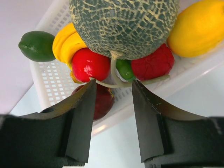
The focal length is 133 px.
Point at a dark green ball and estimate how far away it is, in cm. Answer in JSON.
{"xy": [36, 45], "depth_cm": 22.5}
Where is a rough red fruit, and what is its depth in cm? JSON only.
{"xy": [154, 64], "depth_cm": 17.7}
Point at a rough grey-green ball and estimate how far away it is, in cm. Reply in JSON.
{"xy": [122, 24], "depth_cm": 10.7}
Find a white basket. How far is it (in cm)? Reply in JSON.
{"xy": [52, 87], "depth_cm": 29.2}
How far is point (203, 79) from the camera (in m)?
0.210
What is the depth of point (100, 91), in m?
0.222
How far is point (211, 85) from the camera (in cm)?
20.5
